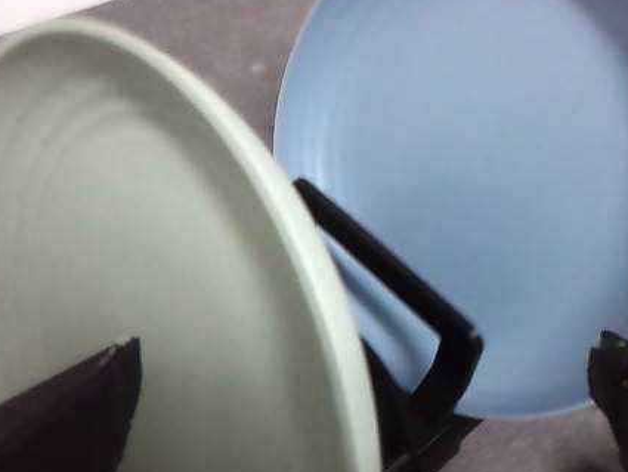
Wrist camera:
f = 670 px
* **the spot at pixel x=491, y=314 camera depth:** 0.273 metres.
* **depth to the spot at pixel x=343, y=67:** 0.319 metres.
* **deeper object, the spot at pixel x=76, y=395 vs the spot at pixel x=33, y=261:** The spot at pixel x=33, y=261.
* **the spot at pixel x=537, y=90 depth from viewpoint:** 0.260 metres.
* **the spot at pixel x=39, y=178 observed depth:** 0.224 metres.
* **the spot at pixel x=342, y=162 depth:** 0.325 metres.
